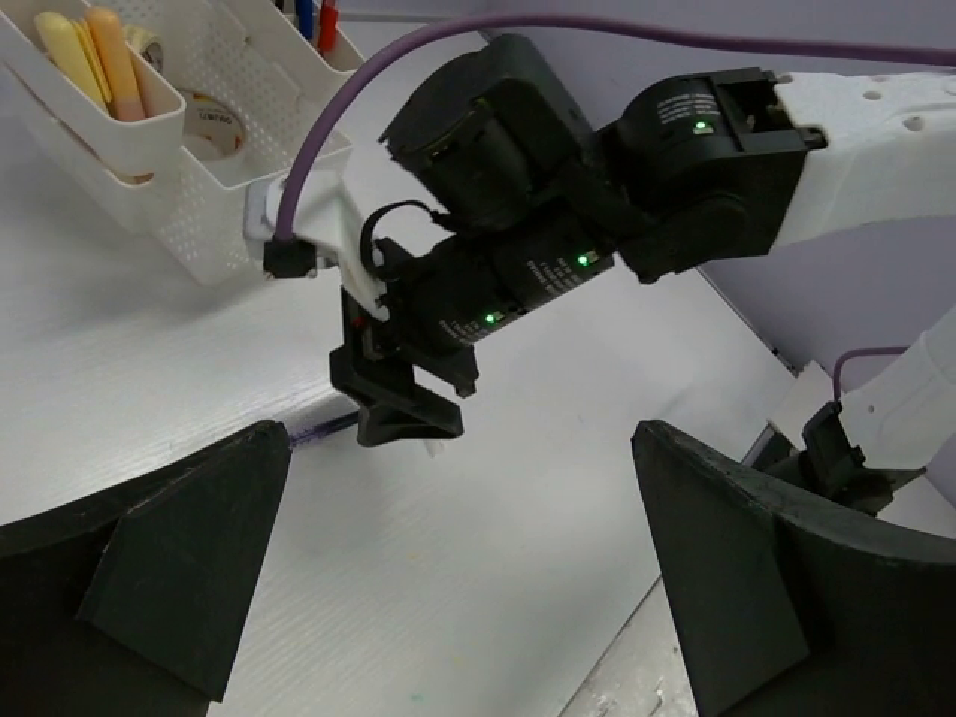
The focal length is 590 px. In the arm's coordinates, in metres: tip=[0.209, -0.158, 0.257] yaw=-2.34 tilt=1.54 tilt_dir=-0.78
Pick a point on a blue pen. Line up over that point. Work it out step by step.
Blue pen: at (309, 23)
Spot straight below the gripper: (276, 634)
Gap right in the picture ≈ -0.082 m, after correcting for the viewing angle (in raw pixels, the point is right of the landing spot)
Gap up in the picture ≈ 0.390 m
Picture right, in the arm's axes = (cos(yaw), sin(yaw)) = (cos(-2.34), sin(-2.34)) = (-0.696, -0.718)
Picture up, in the arm's axes = (-sin(yaw), cos(yaw)) = (0.718, -0.696)
Move = gap right * picture right + gap up * picture up = -0.082 * (-0.696, -0.718) + 0.390 * (0.718, -0.696) = (0.337, -0.213) m
Goal = tip + move = (0.209, -0.158) + (0.337, -0.213) = (0.546, -0.371) m
Length of the move = sqrt(0.337^2 + (-0.213)^2) = 0.399 m
Already lined up (within 0.02 m)? 0.399 >= 0.02, so no
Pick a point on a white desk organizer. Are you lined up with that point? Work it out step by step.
White desk organizer: at (233, 51)
Spot straight below the gripper: (276, 634)
Gap right in the picture ≈ -0.131 m
Gap up in the picture ≈ 0.388 m
Picture right, in the arm's axes = (cos(yaw), sin(yaw)) = (cos(-2.34), sin(-2.34)) = (-0.696, -0.718)
Picture up, in the arm's axes = (-sin(yaw), cos(yaw)) = (0.718, -0.696)
Move = gap right * picture right + gap up * picture up = -0.131 * (-0.696, -0.718) + 0.388 * (0.718, -0.696) = (0.370, -0.176) m
Goal = tip + move = (0.209, -0.158) + (0.370, -0.176) = (0.579, -0.334) m
Length of the move = sqrt(0.370^2 + (-0.176)^2) = 0.410 m
Lined up (within 0.02 m)? 0.410 >= 0.02, so no
